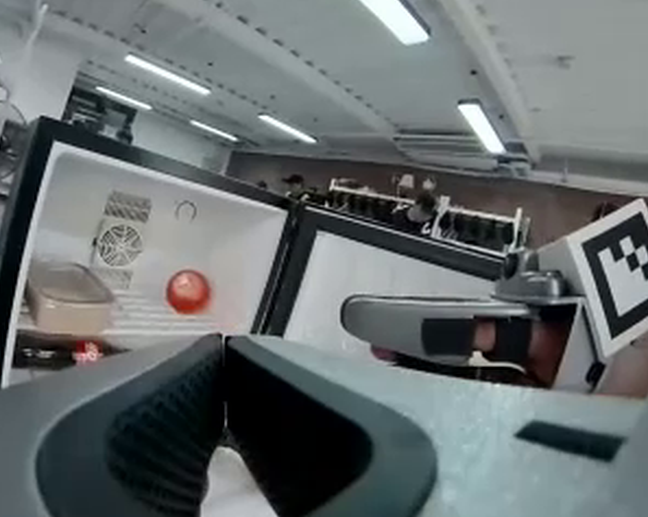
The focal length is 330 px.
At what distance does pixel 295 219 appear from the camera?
0.56m

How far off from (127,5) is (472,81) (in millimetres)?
3565

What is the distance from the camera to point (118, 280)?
55.1cm

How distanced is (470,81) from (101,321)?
3.49 meters

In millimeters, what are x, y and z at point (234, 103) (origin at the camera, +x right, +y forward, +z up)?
(-1124, 3969, 2066)

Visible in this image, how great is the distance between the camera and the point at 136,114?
3.52 meters

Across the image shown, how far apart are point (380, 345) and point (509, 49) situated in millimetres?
2967

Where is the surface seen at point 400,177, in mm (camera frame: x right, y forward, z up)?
(1110, 4742, 1104)

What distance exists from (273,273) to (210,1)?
295.9 centimetres

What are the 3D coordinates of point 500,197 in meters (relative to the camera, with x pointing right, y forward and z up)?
(2.337, 4.331, 0.699)

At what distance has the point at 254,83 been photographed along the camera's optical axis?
152.16 inches

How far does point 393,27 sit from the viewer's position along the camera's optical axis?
70.39 inches

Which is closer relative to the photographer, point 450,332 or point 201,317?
point 450,332

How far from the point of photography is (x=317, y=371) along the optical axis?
9.0 centimetres

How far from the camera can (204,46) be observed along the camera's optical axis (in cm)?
307.8

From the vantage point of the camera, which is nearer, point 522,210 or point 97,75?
point 97,75

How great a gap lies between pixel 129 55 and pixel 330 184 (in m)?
3.25

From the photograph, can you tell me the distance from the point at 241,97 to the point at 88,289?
4412 millimetres

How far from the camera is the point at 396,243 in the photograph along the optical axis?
50.3cm

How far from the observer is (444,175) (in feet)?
15.33

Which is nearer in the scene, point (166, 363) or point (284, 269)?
point (166, 363)

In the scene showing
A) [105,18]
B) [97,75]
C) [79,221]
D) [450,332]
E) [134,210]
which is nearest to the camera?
[450,332]

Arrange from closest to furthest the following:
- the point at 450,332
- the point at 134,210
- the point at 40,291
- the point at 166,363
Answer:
the point at 166,363 < the point at 450,332 < the point at 40,291 < the point at 134,210
